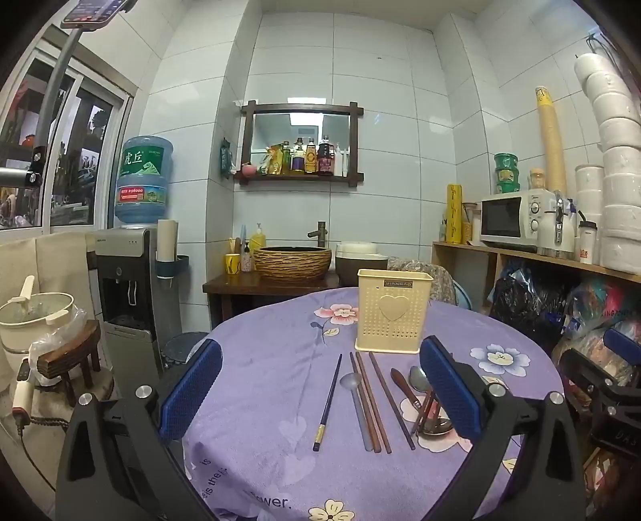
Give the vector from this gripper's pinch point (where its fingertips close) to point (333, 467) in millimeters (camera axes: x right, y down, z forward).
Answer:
(14, 171, 63)

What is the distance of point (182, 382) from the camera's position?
72 millimetres

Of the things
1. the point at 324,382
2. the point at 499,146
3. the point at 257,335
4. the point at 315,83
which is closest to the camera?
the point at 324,382

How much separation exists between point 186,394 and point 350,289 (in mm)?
790

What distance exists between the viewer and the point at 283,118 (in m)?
1.351

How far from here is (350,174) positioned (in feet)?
4.524

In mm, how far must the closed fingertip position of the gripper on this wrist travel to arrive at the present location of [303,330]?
442

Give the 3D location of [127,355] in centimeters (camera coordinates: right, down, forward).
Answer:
(-86.9, 38.7, 79.6)

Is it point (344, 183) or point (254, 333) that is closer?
point (254, 333)

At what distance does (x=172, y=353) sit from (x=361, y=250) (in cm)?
90.0

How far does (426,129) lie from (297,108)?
887 mm

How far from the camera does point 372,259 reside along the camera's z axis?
39.26 inches

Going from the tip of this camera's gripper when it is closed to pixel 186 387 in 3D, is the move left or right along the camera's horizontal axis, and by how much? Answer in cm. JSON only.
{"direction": "left", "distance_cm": 4.9}

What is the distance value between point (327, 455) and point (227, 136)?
4.689 ft

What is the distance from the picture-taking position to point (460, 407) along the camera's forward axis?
66 millimetres

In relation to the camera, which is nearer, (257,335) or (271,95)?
(257,335)

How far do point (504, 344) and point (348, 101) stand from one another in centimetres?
159.2

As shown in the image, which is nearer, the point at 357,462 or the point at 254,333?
the point at 357,462

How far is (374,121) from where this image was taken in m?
1.376

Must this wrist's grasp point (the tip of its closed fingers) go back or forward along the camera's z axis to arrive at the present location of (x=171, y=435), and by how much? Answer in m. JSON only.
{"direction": "back", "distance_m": 0.075}

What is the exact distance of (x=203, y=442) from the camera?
0.204m

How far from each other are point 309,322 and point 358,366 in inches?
8.89

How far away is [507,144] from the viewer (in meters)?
1.065

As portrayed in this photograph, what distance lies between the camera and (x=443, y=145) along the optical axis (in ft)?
4.645

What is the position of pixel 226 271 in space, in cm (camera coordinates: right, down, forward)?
(-52.5, 1.0, 130.0)

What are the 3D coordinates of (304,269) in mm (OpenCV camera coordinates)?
(-73, 2, 1072)

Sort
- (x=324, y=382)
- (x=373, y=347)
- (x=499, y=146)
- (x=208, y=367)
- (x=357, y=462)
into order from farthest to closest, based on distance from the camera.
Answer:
(x=499, y=146), (x=373, y=347), (x=324, y=382), (x=357, y=462), (x=208, y=367)
